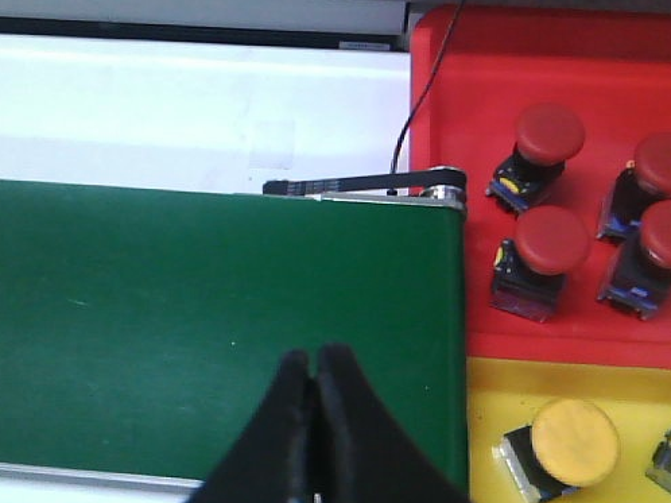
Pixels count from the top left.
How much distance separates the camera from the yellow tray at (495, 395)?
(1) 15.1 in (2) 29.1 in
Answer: (1) 15.1 in
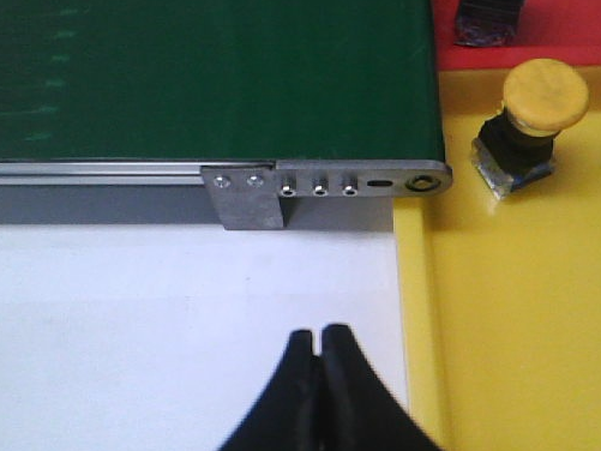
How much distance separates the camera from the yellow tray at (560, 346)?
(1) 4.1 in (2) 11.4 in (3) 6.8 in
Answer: (2) 11.4 in
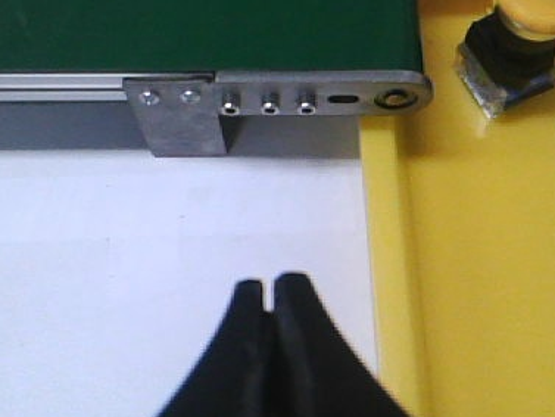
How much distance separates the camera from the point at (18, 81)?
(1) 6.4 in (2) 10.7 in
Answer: (2) 10.7 in
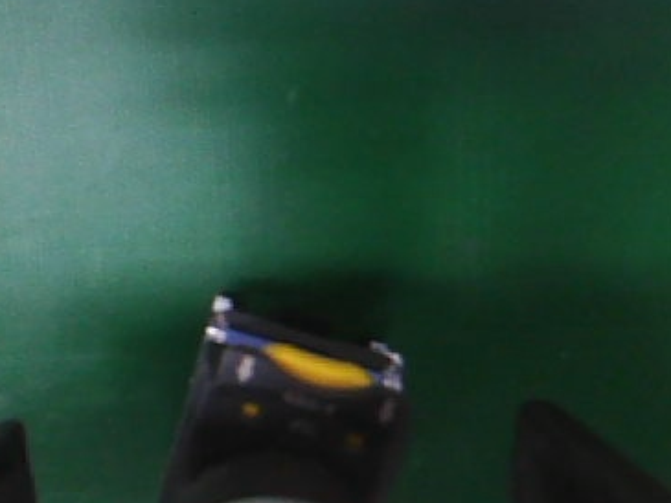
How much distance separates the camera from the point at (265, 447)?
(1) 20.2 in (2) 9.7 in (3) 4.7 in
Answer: (3) 4.7 in
